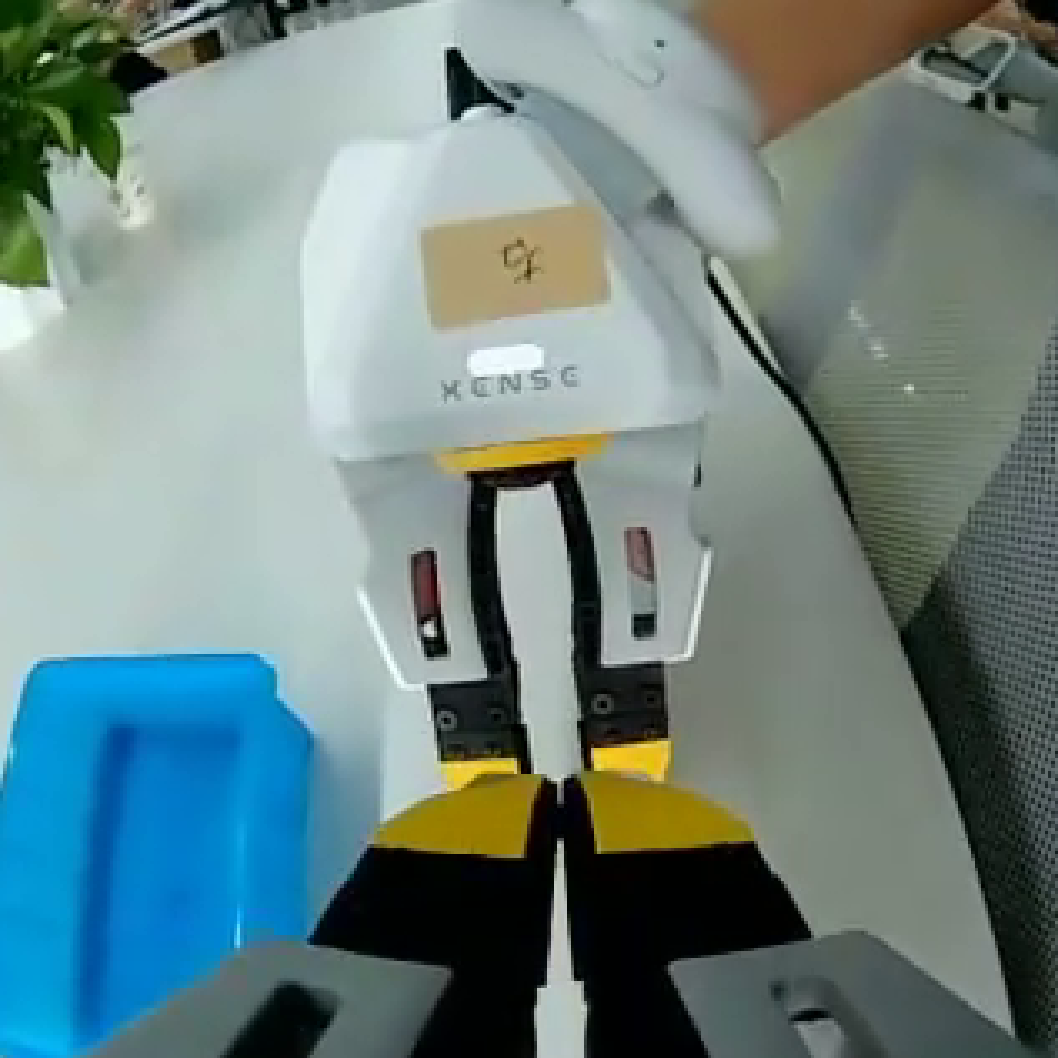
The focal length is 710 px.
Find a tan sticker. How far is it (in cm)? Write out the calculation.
Position in the image: (515, 268)
Endpoints: (426, 277), (605, 253)
Apparent size = √((605 - 426)² + (277 - 253)²) = 181 px
Real size ≈ 2.4 cm
Distance = focal length × real size / apparent size = 710 × 2.4 / 181 = 9.4 cm
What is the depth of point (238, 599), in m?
0.302
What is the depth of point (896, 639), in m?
0.248
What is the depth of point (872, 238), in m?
0.329
